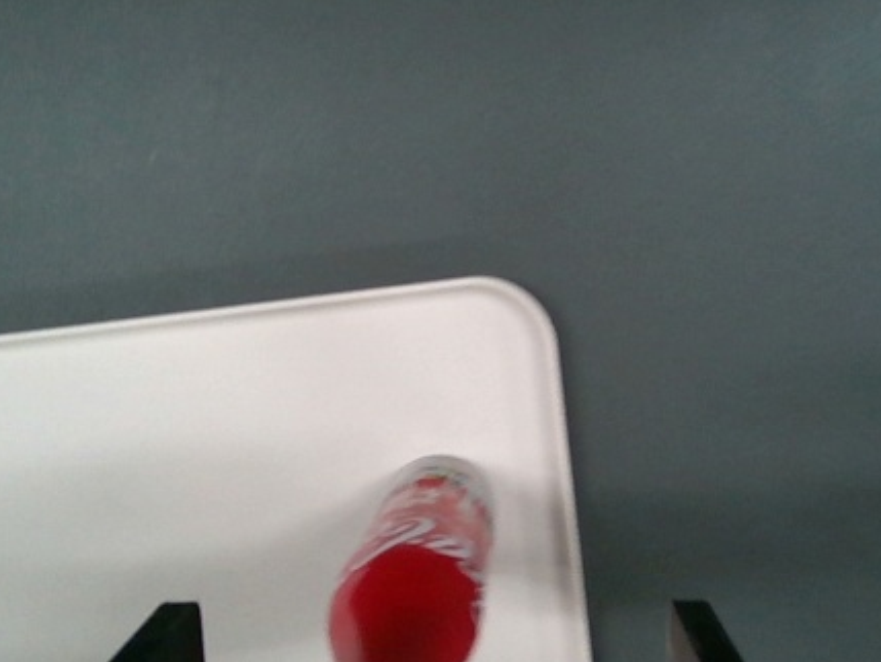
**Question:** Is the bottle on the gripper's right or left side?
**Answer:** left

**Question:** How far should the end effector advance along its axis to be level with the bottle? Answer in millimeters. A rough figure will do. Number only.
**Answer:** 84

